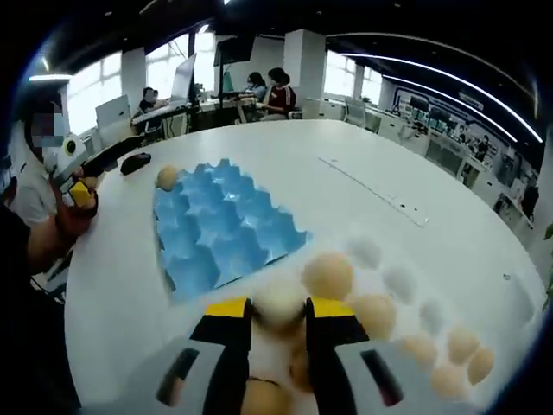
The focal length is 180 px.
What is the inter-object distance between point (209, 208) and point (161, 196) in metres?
0.10

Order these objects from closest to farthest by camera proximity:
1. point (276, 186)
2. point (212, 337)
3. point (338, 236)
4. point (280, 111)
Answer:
point (212, 337) → point (338, 236) → point (276, 186) → point (280, 111)

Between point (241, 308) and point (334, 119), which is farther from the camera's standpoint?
point (334, 119)

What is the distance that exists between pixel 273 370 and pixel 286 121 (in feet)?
2.94

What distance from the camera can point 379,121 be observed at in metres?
2.12

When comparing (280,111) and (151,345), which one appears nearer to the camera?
(151,345)

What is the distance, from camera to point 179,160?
0.41 metres

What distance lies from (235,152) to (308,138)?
0.864ft

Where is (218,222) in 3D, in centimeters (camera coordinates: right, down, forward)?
(-7.0, 1.0, 20.1)

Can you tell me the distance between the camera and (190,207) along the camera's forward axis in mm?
213

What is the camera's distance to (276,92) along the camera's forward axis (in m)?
1.95

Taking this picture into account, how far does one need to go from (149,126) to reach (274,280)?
3.49 m

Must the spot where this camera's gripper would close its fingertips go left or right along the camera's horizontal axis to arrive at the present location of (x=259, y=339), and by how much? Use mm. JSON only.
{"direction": "left", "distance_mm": 25}

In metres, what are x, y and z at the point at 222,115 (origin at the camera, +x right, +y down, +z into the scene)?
(-0.734, -1.281, 2.029)

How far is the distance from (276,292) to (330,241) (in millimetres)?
87

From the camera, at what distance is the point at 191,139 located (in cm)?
56.0

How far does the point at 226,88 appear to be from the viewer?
1.51m

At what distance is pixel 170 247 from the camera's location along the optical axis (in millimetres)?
164

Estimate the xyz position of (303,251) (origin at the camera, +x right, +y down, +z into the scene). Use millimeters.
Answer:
(23, 34, 166)

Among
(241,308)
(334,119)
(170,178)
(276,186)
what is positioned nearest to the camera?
(241,308)

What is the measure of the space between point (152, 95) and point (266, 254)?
12.345 feet

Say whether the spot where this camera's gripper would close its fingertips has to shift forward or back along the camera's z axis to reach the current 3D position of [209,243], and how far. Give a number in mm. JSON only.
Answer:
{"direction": "forward", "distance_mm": 35}

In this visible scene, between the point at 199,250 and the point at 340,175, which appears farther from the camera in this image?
the point at 340,175

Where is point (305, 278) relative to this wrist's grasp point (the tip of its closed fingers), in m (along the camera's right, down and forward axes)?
(0.010, -0.002, 0.014)

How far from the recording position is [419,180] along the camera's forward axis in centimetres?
41.0

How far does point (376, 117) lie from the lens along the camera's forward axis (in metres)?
2.15

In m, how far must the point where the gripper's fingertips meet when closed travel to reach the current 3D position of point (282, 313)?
0.03
